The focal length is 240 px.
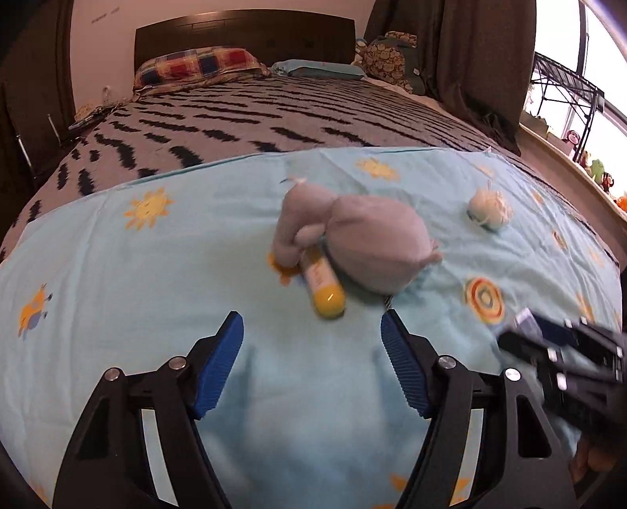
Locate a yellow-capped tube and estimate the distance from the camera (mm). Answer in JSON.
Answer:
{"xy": [324, 288], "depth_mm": 155}

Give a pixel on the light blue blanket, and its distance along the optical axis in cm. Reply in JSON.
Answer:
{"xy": [155, 314], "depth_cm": 14.2}

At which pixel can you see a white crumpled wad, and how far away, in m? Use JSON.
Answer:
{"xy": [488, 209], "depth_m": 0.220}

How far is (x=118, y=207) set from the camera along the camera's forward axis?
219mm

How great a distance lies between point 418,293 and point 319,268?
8.0 centimetres

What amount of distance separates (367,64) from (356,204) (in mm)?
1732

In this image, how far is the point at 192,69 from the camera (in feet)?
2.602

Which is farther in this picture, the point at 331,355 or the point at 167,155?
the point at 167,155

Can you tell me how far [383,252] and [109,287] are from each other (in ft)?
0.695

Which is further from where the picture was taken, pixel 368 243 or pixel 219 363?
pixel 368 243

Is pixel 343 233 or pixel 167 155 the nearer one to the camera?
pixel 343 233

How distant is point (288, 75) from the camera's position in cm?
104.3

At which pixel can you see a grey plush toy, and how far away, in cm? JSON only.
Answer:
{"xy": [354, 238], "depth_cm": 14.7}

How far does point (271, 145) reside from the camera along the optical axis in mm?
341

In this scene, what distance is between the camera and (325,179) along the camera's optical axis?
0.272 meters

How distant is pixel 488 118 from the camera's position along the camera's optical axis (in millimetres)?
807

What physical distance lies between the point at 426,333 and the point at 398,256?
0.197 ft

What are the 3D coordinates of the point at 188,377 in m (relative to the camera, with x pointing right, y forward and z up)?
(-0.042, 0.066, -0.041)

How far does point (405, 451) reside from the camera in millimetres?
95

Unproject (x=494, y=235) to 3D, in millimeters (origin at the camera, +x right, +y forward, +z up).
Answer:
(210, 226, 22)

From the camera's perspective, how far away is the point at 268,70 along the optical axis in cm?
97.4
